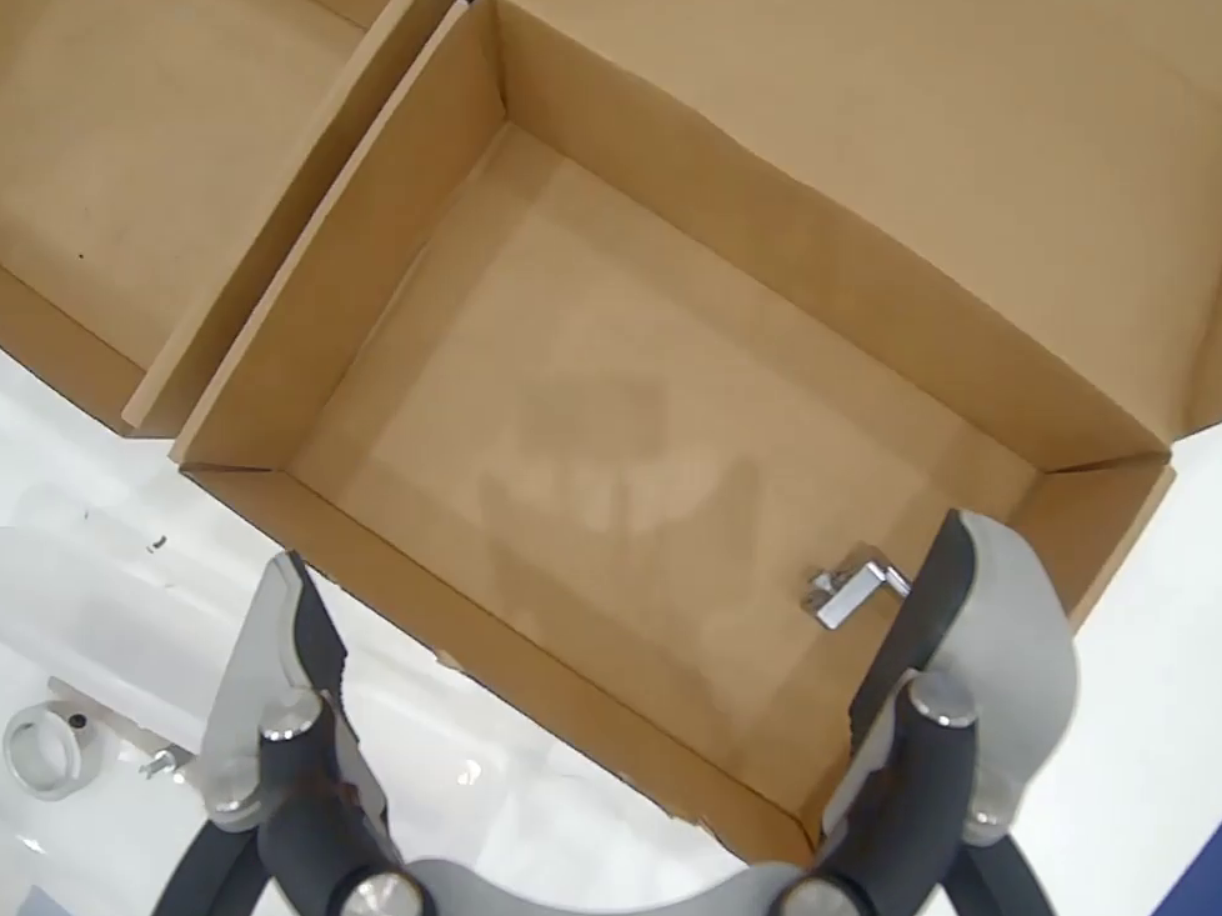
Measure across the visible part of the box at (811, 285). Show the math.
Actual span: about 31.3 cm
Edge pixels: (441, 27), (1146, 518)
Apparent span = sqrt((1146 - 441)^2 + (518 - 27)^2) = 859 px
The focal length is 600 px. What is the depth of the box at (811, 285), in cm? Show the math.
Depth = focal length * actual span / apparent span = 600 * 31.3 / 859 = 21.9 cm
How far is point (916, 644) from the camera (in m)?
0.091
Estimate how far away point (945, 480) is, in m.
0.280
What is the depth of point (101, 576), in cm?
29.6
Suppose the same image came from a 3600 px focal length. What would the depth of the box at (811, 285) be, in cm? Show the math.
Depth = focal length * actual span / apparent span = 3600 * 31.3 / 859 = 131.2 cm
